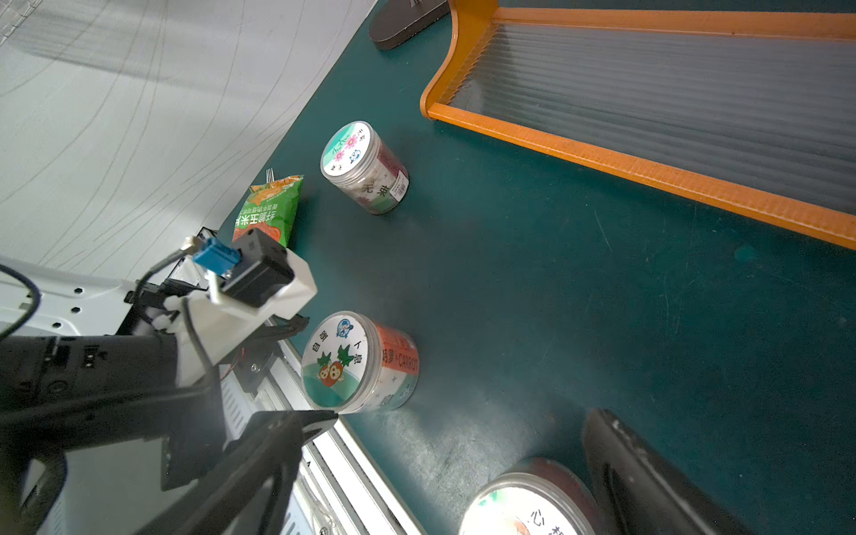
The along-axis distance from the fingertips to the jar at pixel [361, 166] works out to 31.0 centimetres.
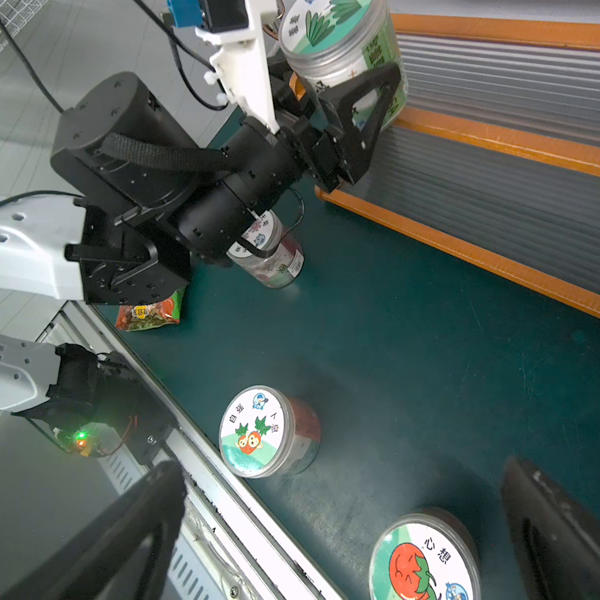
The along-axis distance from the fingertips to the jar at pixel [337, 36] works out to 25.5 centimetres.
